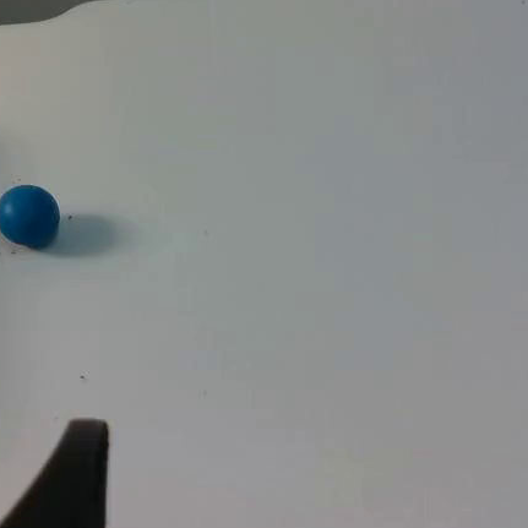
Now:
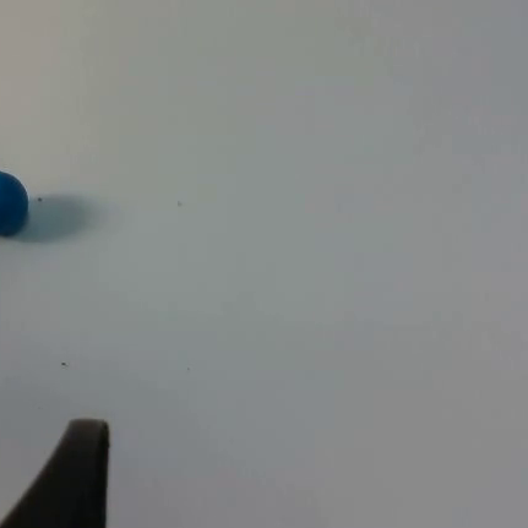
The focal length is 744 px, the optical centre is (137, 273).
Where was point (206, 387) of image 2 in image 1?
[221, 411]
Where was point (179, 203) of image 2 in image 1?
[206, 231]
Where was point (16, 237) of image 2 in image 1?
[45, 250]
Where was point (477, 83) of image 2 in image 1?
[505, 140]
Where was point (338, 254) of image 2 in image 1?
[360, 292]
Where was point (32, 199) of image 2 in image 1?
[63, 215]
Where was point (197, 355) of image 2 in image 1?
[215, 379]
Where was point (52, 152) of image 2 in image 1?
[85, 172]
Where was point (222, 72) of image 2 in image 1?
[256, 110]
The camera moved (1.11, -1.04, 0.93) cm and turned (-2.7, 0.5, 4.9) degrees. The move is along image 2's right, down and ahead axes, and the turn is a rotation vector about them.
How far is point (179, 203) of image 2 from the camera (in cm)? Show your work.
Same point in image 1: (206, 231)
Lens distortion: small
Without the rotation = (206, 231) rotated by (2.7, -0.5, -4.9) degrees = (194, 190)
Shift in x = 194 - 179 = 15 px
Pixels from centre = 194 - 137 = 57 px
Depth = (focal length · move right - pixels from centre · move ahead) / shift = (744 · 1.11 - 57 · 0.93) / 15 = (825.84 - 53.01) / 15 = 772.83 / 15 = 51.5 cm
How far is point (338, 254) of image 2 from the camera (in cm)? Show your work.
Same point in image 1: (360, 292)
Lens distortion: small
Without the rotation = (360, 292) rotated by (2.7, -0.5, -4.9) degrees = (352, 238)
Shift in y = 238 - 254 = -16 px
Pixels from centre = 238 - 273 = -35 px
Depth = (focal length · move down - pixels from centre · move ahead) / shift = (744 · (-1.04) - (-35) · 0.93) / (-16) = (-773.76 - (-32.55)) / (-16) = -741.21 / (-16) = 46.3 cm
